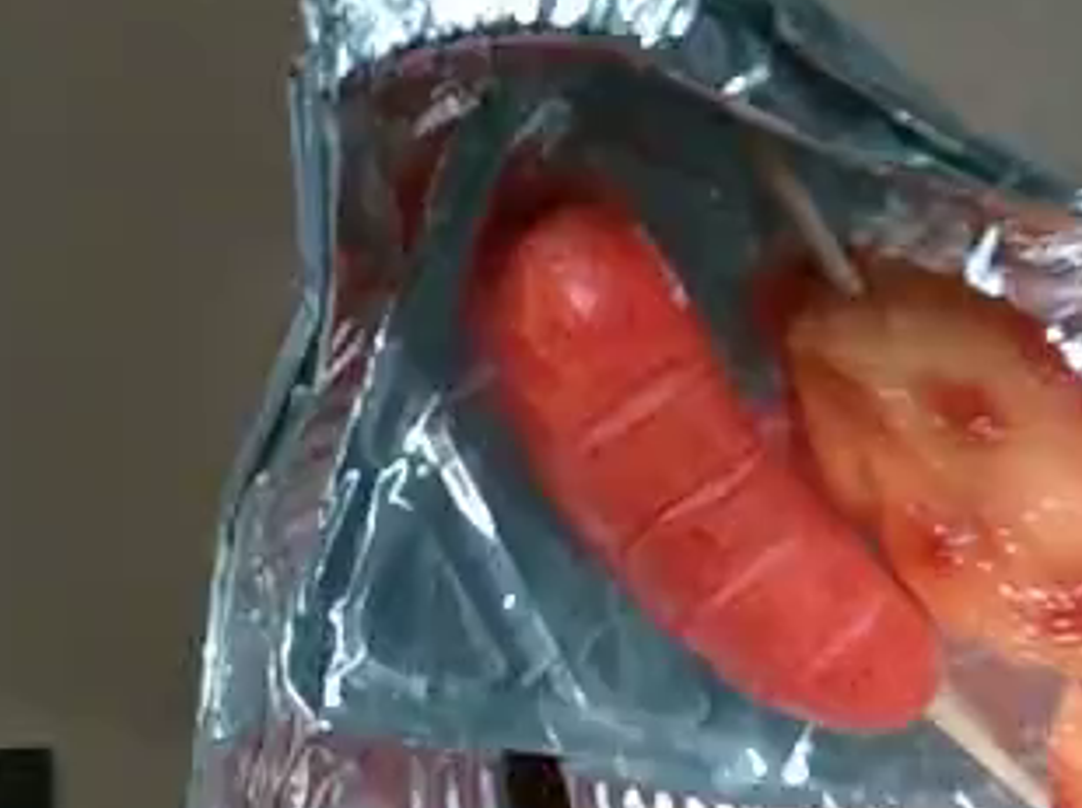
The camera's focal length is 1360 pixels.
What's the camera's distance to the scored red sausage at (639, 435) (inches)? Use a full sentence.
In this image, the depth of the scored red sausage at (639, 435) is roughly 7.0 in.
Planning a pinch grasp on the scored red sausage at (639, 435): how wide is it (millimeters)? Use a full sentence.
The breadth of the scored red sausage at (639, 435) is about 27 mm.
